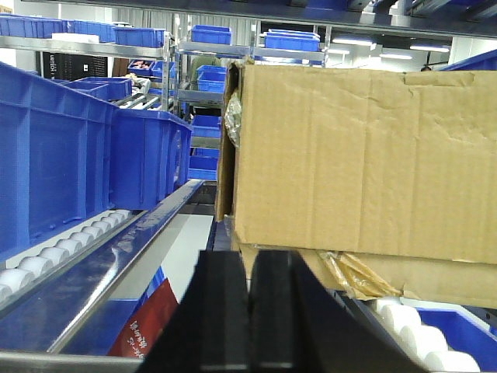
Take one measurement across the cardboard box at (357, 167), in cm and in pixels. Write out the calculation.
Physical size ≈ 18.9 cm
Edge pixels: (355, 297), (360, 69)
Apparent size = √((360 − 355)² + (297 − 69)²) = 228 px
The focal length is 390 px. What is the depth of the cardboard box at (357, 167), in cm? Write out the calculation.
Depth = focal length × physical size ÷ apparent size = 390 × 18.9 ÷ 228 = 32.3 cm
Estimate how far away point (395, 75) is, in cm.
31.9
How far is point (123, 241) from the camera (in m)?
0.36
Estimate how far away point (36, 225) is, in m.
0.37
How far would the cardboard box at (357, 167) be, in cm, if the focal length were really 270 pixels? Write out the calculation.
Depth = focal length × physical size ÷ apparent size = 270 × 18.9 ÷ 228 = 22.4 cm
